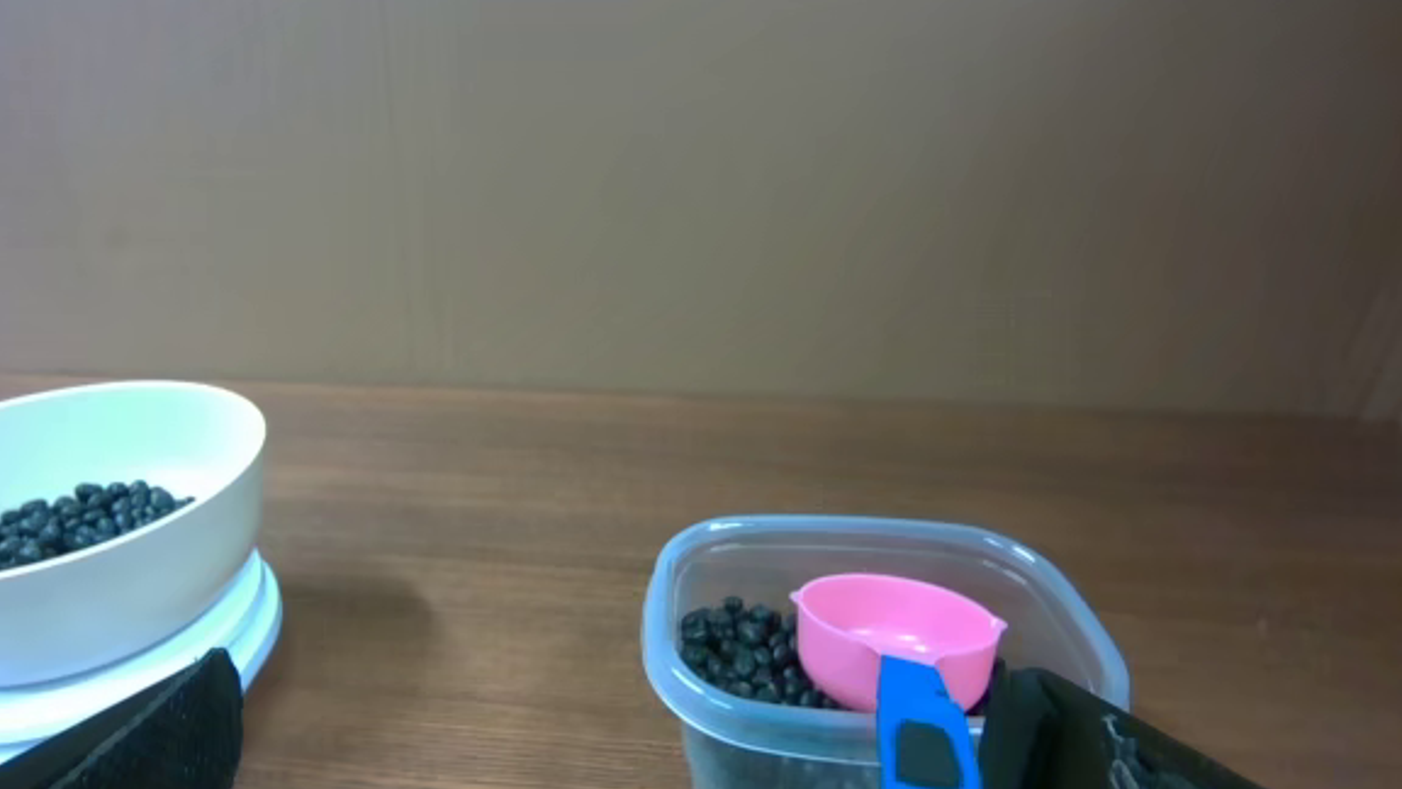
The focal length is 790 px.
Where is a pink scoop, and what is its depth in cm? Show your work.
Pixel: (872, 614)
Edges: (799, 642), (996, 642)
Size in pixels = 996 - 799 = 197 px
Physical size ~ 7.2 cm
Depth = focal length * physical size / size in pixels = 790 * 7.2 / 197 = 28.9 cm
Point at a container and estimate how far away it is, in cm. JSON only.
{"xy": [782, 758], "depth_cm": 25.2}
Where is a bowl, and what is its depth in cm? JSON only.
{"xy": [25, 624], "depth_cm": 26.4}
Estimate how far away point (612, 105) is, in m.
0.547
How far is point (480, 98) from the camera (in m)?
0.552
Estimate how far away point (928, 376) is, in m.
0.614
